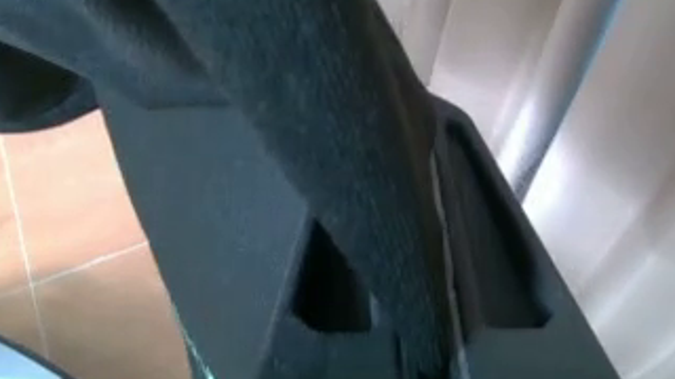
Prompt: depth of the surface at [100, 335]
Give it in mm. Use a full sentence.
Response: The surface at [100, 335] lies at roughly 1181 mm from the camera.

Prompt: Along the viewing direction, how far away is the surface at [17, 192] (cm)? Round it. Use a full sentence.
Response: The surface at [17, 192] has a depth from the camera of 129 cm.

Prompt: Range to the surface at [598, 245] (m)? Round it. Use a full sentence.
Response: The distance between the lens and the surface at [598, 245] is 1.01 m.

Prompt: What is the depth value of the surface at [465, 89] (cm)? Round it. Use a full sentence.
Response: Looking through the camera, the surface at [465, 89] is about 114 cm away.

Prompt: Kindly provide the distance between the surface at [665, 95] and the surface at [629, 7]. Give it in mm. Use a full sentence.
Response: The estimated distance from the surface at [629, 7] to the surface at [665, 95] is 107 mm.

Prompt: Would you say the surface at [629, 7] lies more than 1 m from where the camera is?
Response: nope

